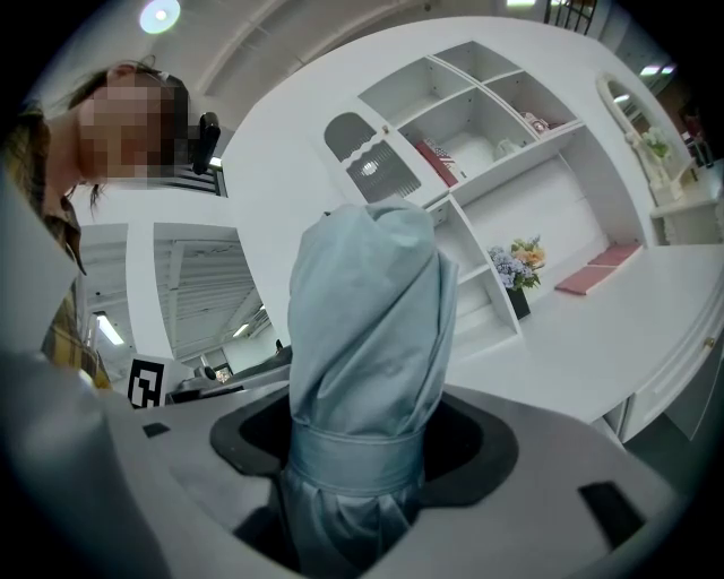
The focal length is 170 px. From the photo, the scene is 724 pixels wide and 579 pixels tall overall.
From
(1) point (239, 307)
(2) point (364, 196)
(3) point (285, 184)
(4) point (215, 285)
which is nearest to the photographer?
(2) point (364, 196)

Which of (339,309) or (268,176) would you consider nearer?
(339,309)

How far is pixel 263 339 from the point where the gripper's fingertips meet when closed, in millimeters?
5744

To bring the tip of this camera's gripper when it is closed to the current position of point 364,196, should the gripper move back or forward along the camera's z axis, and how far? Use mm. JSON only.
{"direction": "forward", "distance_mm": 439}

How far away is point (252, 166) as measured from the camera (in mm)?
1162

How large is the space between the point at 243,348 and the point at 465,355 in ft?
19.671

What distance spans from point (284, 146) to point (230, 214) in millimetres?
829

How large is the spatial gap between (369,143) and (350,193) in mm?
208

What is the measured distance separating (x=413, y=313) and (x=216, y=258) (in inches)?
95.86

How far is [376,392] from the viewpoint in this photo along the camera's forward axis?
6.6 centimetres

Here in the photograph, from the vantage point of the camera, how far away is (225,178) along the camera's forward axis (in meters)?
1.397

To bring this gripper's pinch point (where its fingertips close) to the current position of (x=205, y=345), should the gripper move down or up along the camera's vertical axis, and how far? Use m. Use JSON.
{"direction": "down", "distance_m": 1.358}

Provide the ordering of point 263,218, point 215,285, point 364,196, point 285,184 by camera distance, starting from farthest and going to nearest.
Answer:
point 215,285 → point 263,218 → point 285,184 → point 364,196

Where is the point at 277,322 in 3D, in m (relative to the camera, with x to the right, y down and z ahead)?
(-0.659, 0.230, 1.264)

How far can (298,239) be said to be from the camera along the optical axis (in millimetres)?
1029

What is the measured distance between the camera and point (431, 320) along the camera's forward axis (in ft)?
0.250

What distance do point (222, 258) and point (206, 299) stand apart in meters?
1.073

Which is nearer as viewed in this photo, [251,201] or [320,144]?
[320,144]

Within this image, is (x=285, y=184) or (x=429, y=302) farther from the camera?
(x=285, y=184)

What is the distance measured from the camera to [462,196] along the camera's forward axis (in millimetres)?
501

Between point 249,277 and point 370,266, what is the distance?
305.2 cm

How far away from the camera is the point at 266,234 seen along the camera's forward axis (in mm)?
1165

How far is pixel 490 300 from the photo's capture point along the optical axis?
2.021 feet

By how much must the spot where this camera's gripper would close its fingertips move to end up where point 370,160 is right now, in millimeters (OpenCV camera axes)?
(40, -526, 406)

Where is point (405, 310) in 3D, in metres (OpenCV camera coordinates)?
(0.019, 0.007, 0.072)

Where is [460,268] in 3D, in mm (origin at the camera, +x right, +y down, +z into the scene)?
(421, -107, 657)

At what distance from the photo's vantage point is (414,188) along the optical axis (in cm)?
47.1
